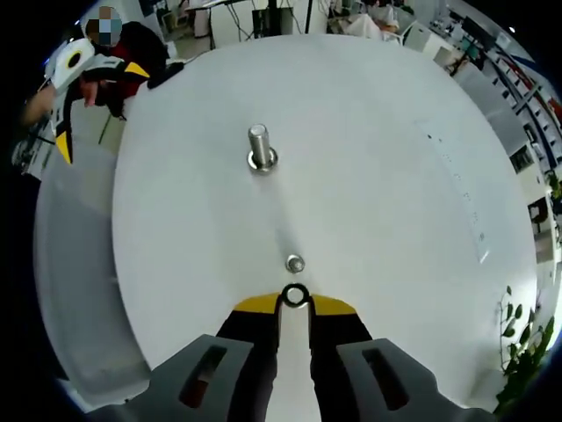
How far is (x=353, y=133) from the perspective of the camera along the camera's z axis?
247mm

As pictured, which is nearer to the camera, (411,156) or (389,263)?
(389,263)

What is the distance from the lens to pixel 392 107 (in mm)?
273

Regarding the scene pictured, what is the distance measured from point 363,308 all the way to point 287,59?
480mm

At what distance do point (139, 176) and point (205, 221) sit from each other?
15.7 cm

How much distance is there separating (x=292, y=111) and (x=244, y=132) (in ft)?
0.270

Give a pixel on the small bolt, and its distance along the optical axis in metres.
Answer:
(296,262), 0.196 metres

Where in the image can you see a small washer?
(296, 287)

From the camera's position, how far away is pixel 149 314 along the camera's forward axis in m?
0.170

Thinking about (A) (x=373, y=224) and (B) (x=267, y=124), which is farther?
(B) (x=267, y=124)

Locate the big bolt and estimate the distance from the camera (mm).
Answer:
[261, 146], 178 mm

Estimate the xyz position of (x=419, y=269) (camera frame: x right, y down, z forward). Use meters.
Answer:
(0.173, 0.071, 0.193)

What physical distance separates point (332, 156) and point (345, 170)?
2.6 centimetres

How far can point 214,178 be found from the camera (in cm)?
22.2

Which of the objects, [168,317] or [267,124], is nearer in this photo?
[168,317]

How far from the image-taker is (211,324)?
0.568 feet

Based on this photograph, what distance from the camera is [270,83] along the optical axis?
278mm

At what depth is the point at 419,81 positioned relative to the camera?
1.078ft

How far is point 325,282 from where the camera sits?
19.0cm

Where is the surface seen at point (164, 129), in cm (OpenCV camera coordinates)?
(-21.5, -14.9, 24.9)
